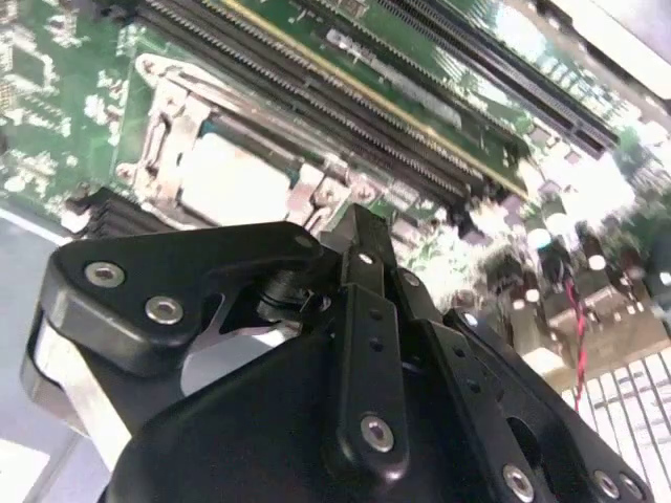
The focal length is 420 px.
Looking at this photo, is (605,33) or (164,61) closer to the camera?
(605,33)

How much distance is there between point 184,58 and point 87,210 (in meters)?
0.092

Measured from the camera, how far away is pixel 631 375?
0.516ft

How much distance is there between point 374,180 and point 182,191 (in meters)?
0.085

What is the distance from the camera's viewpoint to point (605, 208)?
15.8cm

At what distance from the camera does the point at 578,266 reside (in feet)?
0.557

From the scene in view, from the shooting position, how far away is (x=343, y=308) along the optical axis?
0.300 feet

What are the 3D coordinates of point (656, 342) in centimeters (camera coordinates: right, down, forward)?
(12.1, 3.5, 15.4)

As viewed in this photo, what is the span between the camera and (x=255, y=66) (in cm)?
14.7

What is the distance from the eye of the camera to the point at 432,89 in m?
0.137

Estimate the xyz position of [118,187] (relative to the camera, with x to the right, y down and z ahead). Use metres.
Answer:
(-0.104, -0.030, 0.199)

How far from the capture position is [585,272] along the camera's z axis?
0.569 ft

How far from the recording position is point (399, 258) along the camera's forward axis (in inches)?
7.67

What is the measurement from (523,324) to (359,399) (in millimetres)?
154

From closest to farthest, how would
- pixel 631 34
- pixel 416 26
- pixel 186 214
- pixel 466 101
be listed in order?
pixel 631 34 < pixel 416 26 < pixel 466 101 < pixel 186 214

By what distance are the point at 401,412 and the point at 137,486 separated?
4.0cm

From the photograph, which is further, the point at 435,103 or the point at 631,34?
the point at 435,103

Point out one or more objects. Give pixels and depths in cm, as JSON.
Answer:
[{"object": "cpu", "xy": [232, 177], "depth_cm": 17.2}]
